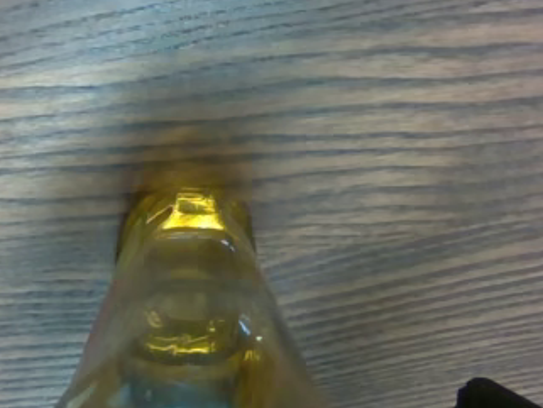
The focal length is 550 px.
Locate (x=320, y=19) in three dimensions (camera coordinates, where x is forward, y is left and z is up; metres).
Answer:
(0.178, -0.015, 0.059)

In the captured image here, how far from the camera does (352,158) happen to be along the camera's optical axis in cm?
18.9

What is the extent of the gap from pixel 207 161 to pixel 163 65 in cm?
3.4

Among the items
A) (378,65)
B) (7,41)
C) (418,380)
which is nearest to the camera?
(7,41)

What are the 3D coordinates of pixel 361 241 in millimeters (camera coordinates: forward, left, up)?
(196, -30, -13)

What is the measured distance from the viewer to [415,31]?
18.4 centimetres

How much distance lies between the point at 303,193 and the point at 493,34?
3.13 inches

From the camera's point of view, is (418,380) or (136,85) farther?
(418,380)

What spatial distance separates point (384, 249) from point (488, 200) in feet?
0.127

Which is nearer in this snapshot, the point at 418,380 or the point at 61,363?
the point at 61,363

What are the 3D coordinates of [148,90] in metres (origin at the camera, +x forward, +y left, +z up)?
(0.174, 0.040, 0.037)

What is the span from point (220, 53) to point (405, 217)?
0.084 meters

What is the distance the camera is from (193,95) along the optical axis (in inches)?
6.94

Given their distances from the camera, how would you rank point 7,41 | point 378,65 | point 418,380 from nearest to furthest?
point 7,41, point 378,65, point 418,380

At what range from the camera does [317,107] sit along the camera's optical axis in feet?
0.603

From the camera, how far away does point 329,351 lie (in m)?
0.202

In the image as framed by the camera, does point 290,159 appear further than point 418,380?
No

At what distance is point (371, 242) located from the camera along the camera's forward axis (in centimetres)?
19.6

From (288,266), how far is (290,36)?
0.077m

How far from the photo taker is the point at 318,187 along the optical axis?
0.189 meters

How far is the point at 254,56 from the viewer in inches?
6.97

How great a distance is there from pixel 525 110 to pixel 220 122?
0.334ft

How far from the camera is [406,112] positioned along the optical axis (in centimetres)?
18.9
